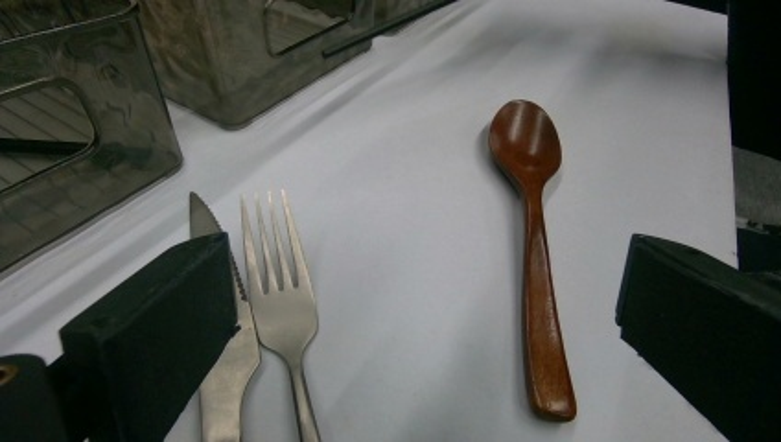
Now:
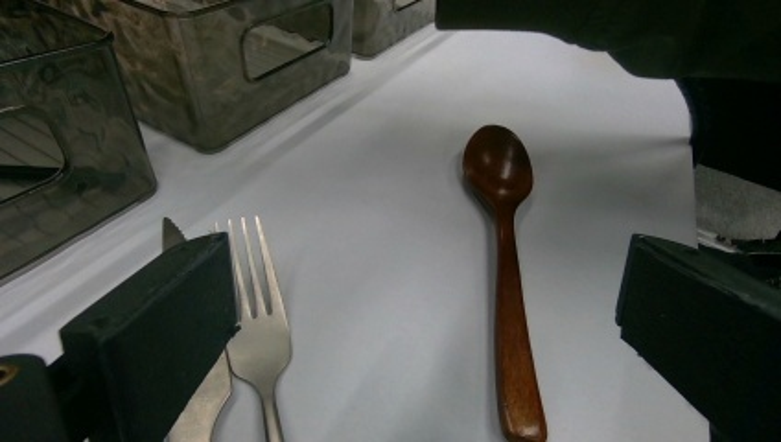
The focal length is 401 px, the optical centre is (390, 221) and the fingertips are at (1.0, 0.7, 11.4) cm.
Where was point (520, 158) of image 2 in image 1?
[548, 134]
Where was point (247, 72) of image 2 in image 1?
[270, 47]
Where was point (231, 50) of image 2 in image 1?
[254, 24]
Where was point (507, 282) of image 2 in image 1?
[535, 259]
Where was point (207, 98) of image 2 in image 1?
[230, 73]
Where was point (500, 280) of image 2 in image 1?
[527, 257]
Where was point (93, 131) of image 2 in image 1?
[120, 106]
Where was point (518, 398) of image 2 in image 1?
[547, 374]
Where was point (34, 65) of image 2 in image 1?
[62, 36]
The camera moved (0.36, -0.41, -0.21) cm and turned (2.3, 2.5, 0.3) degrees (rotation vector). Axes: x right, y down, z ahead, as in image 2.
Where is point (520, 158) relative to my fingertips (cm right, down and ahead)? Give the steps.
Match in image 1: (548, 134)
Lens distortion: small
Corrected for the turn = (548, 134) rotated by (-2.3, -2.5, -0.3) degrees = (527, 151)
Disparity in x = 527 - 520 = 7 px, too small to triangulate
Depth by eye ~ 23.4 cm
Right of the camera = (x - centre x) * depth / focal length = (520 - 390) * 23.4 / 401 = 7.6 cm
Down from the camera = (y - centre y) * depth / focal length = (158 - 221) * 23.4 / 401 = -3.7 cm
From the fingertips = (right, down, depth) - fingertips = (7.6, -3.7, 23.4) - (1.0, 0.7, 11.4) = (6.6, -4.4, 12.0) cm
Between the fingers? no
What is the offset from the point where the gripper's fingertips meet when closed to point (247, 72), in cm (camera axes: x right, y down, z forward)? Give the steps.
Match in image 1: (270, 47)
Lens distortion: small
Corrected for the turn = (270, 47) rotated by (-2.3, -2.5, -0.3) degrees = (252, 64)
Disparity in y = 64 - 72 = -8 px, too small to triangulate
Depth by eye ~ 22.5 cm
Right of the camera = (x - centre x) * depth / focal length = (247 - 390) * 22.5 / 401 = -8.0 cm
Down from the camera = (y - centre y) * depth / focal length = (72 - 221) * 22.5 / 401 = -8.4 cm
From the fingertips = (right, down, depth) - fingertips = (-8.0, -8.4, 22.5) - (1.0, 0.7, 11.4) = (-9.0, -9.1, 11.1) cm
Between the fingers? no
